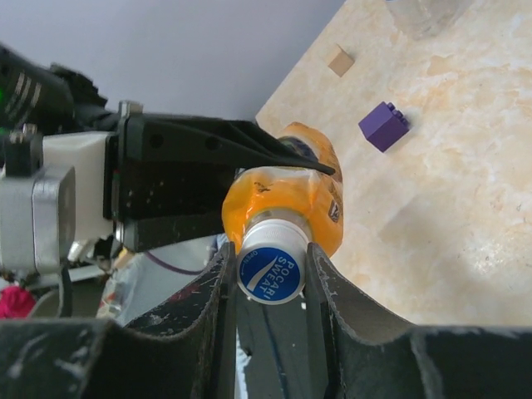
Q1. With respect to the gripper's fingertips, which is farther: the white-blue cap @ (271, 257) or the bottle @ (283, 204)?
A1. bottle

Q2. Gripper fingertips to the purple cube @ (384, 125), straight line: more than 0.12 meters?
A2. yes

